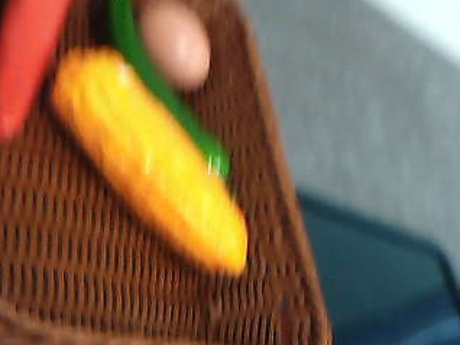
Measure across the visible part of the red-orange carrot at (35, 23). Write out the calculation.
Actual size ≈ 2.9 cm
Endpoints: (2, 15), (62, 30)
Size in pixels = √((62 - 2)² + (30 - 15)²) = 62 px
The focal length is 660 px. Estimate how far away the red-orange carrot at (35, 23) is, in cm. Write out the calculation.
Distance from the camera = focal length × actual size / size in pixels = 660 × 2.9 / 62 = 30.9 cm
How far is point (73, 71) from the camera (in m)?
0.33
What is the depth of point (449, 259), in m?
0.63
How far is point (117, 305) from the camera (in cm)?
32.1
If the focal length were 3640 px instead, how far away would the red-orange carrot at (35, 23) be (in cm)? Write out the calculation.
Distance from the camera = focal length × actual size / size in pixels = 3640 × 2.9 / 62 = 170.3 cm
